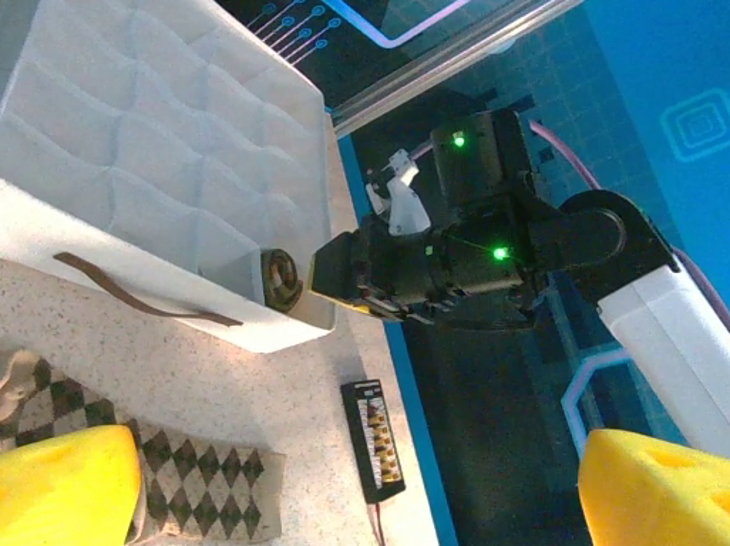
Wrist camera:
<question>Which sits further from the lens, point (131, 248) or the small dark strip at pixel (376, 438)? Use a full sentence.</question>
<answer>Of the small dark strip at pixel (376, 438) and point (131, 248), the one with the larger depth is the small dark strip at pixel (376, 438).</answer>
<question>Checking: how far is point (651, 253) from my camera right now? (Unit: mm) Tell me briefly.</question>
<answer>Point (651, 253) appears at a camera distance of 339 mm.</answer>
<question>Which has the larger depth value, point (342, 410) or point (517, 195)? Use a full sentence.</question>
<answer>Given point (342, 410) and point (517, 195), the farther one from the lens is point (342, 410).</answer>
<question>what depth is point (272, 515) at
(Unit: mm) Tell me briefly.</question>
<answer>Point (272, 515) is at a depth of 528 mm.</answer>
